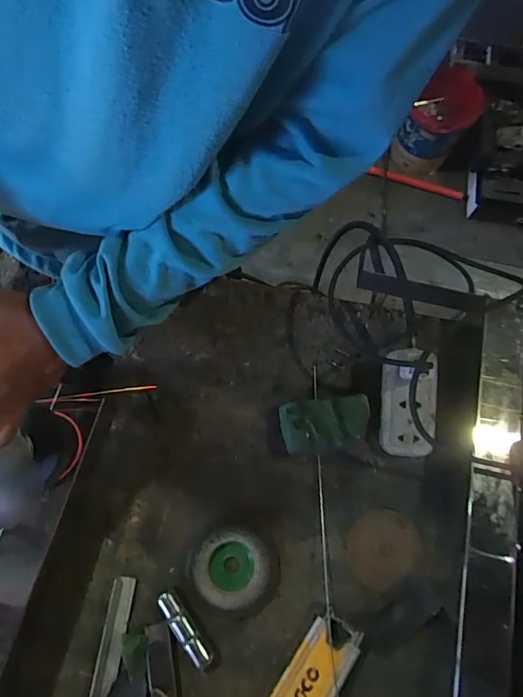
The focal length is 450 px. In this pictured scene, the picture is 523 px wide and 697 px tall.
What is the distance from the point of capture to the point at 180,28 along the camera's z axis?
0.187 metres

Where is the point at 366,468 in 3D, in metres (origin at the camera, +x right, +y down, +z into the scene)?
(0.123, 0.141, 0.522)

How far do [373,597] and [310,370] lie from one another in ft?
0.836

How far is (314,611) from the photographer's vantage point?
0.471 metres

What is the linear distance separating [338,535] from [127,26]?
480 millimetres

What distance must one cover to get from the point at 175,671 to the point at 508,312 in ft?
1.744

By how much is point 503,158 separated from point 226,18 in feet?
5.010

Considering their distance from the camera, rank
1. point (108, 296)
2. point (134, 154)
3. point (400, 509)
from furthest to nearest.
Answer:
1. point (400, 509)
2. point (108, 296)
3. point (134, 154)

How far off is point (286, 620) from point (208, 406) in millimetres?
244

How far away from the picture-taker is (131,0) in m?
0.169

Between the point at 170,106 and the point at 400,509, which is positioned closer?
the point at 170,106

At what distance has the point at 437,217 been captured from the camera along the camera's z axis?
1519mm

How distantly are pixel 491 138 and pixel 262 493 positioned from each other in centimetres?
155.3

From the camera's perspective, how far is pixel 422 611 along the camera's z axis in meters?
0.463

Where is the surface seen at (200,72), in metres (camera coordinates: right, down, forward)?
(-0.028, -0.128, 0.206)

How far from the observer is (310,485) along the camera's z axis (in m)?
0.505

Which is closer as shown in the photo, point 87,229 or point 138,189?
point 138,189

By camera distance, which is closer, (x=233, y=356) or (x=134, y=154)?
(x=134, y=154)

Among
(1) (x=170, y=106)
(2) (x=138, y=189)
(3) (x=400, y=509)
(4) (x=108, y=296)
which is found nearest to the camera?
(1) (x=170, y=106)

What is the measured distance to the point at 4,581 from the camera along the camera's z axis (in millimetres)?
410

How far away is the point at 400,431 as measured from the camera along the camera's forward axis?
49.8 cm

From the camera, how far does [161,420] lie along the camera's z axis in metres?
0.529

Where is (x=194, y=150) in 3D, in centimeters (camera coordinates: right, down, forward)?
(-3.7, -11.0, 24.7)
